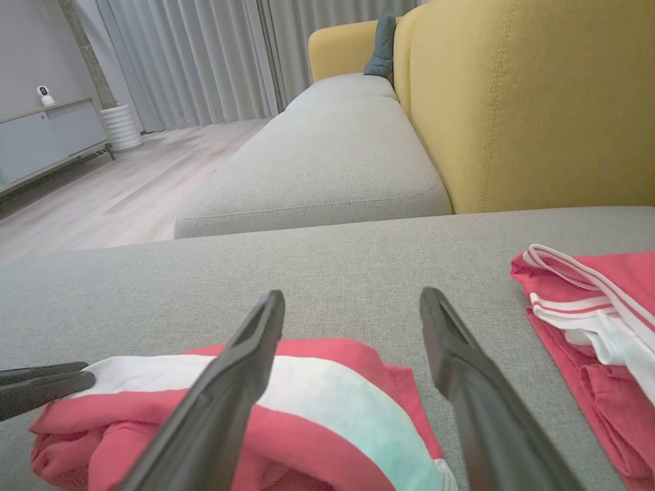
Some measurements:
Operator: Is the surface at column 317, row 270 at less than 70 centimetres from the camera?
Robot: yes
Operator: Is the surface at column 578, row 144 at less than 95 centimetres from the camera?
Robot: yes
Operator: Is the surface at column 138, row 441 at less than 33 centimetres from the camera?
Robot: yes
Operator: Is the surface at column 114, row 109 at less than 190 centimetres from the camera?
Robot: no
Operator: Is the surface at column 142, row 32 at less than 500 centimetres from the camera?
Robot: yes
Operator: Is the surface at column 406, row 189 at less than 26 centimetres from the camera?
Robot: no
